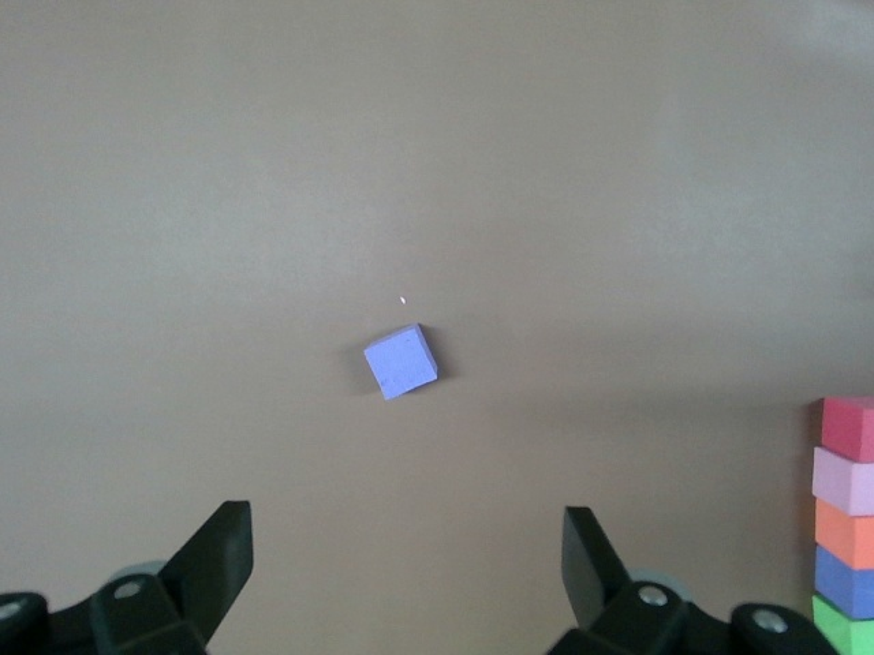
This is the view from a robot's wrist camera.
Operator: Approaching the blue block at column 402, row 362 to sweep it over to the purple block at column 841, row 481: come at it from the left or right, in camera terms?
Robot: Left
Operator: If the arm reached for the image centre instead of the purple block at column 841, row 481, which way would it need to shift to reach the purple block at column 841, row 481, right or left?
Robot: Right
Operator: If I crop a thin strip at a time from the left side, which of the green block at column 829, row 620 or the blue block at column 402, row 362 stays in the picture longer?
Robot: The green block
